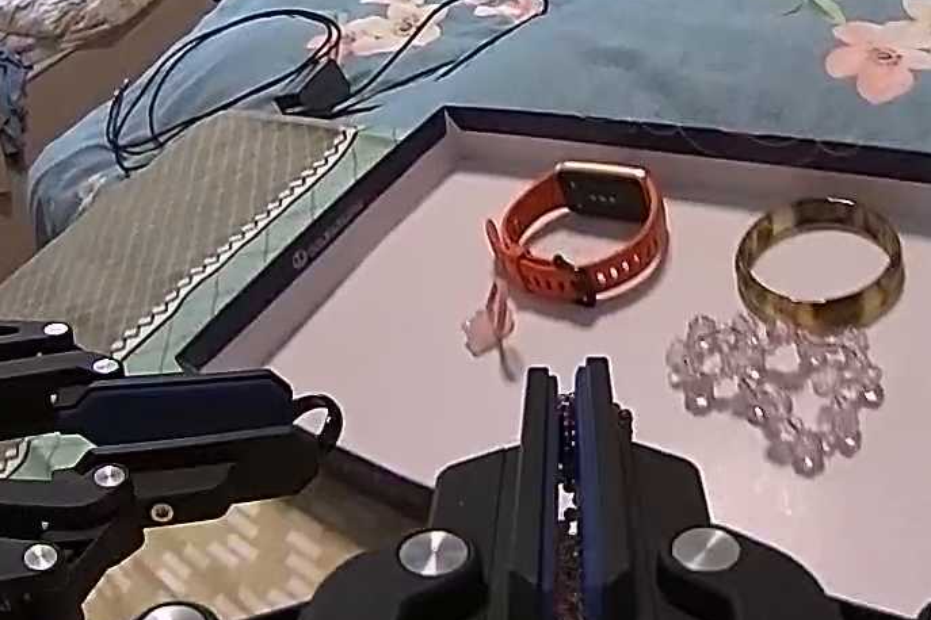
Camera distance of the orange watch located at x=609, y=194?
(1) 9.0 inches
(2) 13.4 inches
2
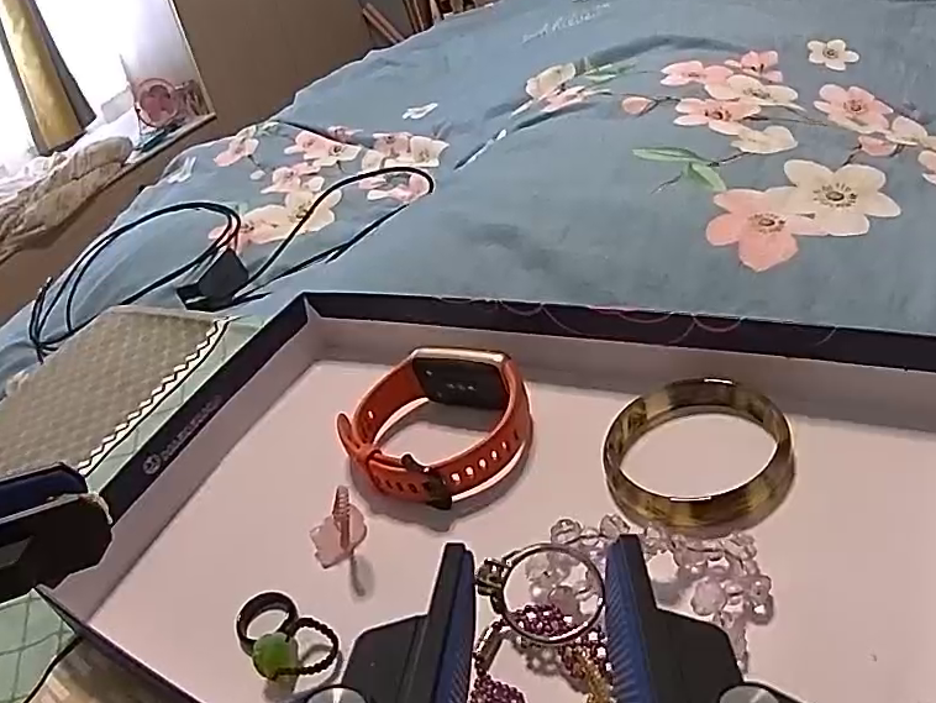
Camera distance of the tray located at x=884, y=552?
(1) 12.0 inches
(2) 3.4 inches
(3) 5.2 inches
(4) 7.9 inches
4
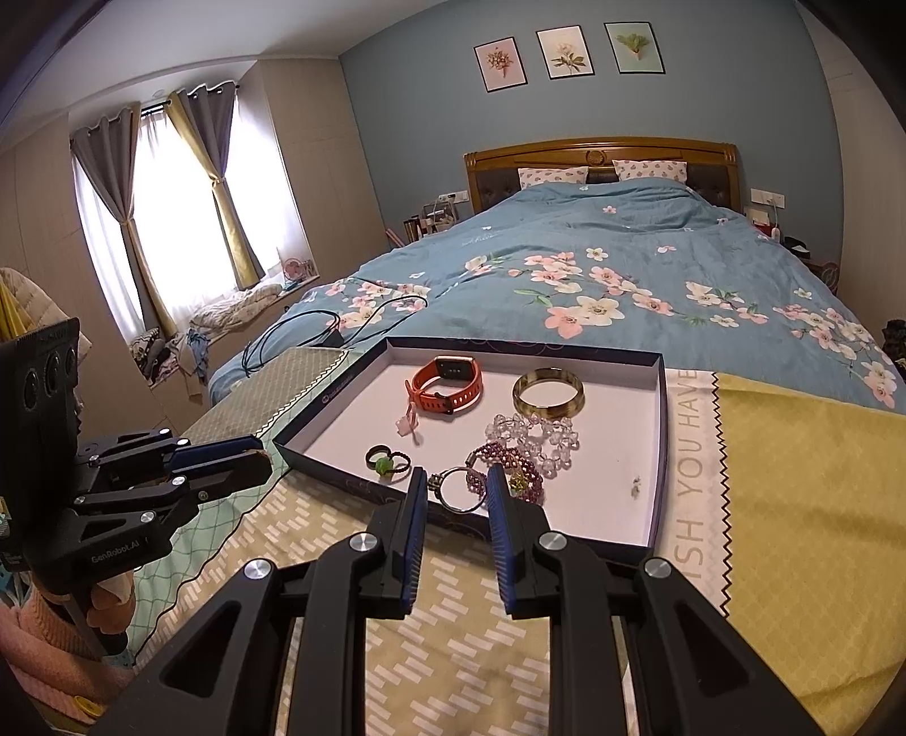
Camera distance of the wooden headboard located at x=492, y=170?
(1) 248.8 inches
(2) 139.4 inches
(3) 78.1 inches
3
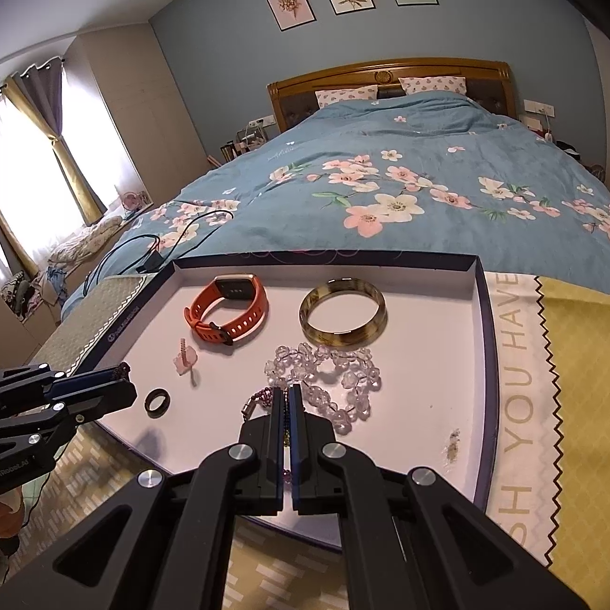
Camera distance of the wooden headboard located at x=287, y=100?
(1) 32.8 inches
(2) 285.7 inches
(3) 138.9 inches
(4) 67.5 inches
4
